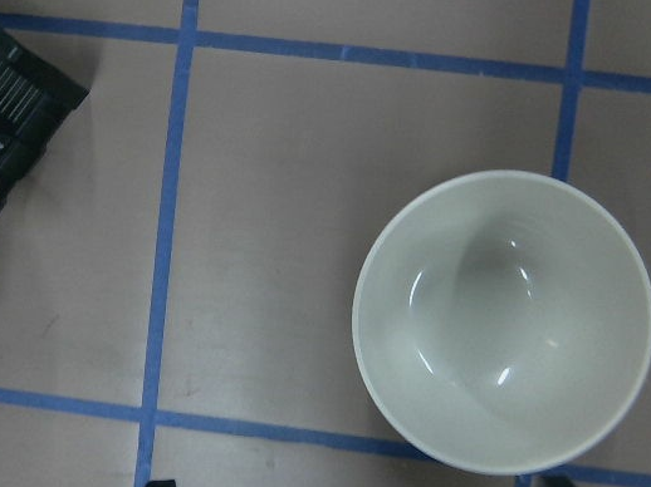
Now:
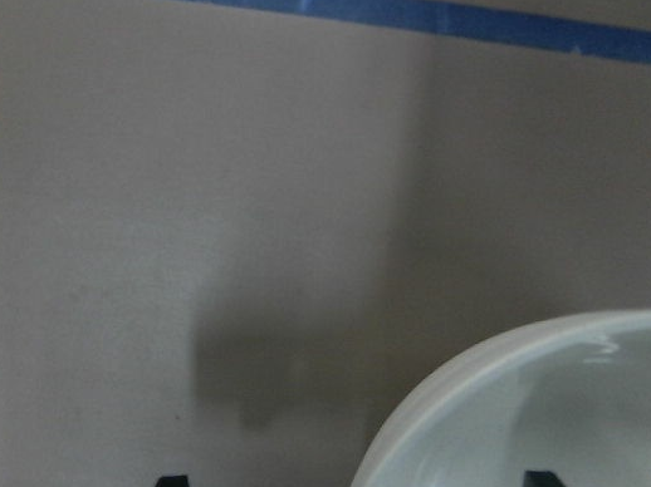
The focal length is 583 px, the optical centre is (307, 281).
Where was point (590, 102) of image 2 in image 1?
[489, 99]
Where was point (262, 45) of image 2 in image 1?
[322, 76]
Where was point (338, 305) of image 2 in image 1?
[362, 207]
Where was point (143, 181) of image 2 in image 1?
[262, 145]
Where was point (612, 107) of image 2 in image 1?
[501, 101]
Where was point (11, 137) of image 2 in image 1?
[198, 124]
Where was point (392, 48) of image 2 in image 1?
[387, 75]
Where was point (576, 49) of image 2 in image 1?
[480, 73]
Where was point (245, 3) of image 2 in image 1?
[314, 56]
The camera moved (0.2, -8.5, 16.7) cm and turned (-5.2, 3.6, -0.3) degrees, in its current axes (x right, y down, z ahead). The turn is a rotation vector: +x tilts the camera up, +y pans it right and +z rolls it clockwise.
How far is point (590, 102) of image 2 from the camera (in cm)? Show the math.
In image 1: (489, 99)
Lens distortion: small
With the camera's turn undone = (489, 99) rotated by (5.2, -3.6, 0.3) degrees = (456, 44)
Parallax in x = 456 − 590 = -134 px
Pixels from centre = 456 − 307 = 149 px
Depth = (focal length × move right − pixels from centre × move ahead) / parallax = (583 × 0.2 − 149 × 16.7) / (-134) = (116.6 − 2488.3) / (-134) = -2371.7 / (-134) = 17.7 cm
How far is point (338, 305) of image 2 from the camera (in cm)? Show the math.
In image 1: (362, 207)
Lens distortion: small
With the camera's turn undone = (362, 207) rotated by (5.2, -3.6, 0.3) degrees = (326, 153)
Parallax in y = 153 − 305 = -152 px
Pixels from centre = 153 − 281 = -128 px
Depth = (focal length × move down − pixels from centre × move ahead) / parallax = (583 × (-8.5) − (-128) × 16.7) / (-152) = (-4955.5 − (-2137.6)) / (-152) = -2817.9 / (-152) = 18.5 cm
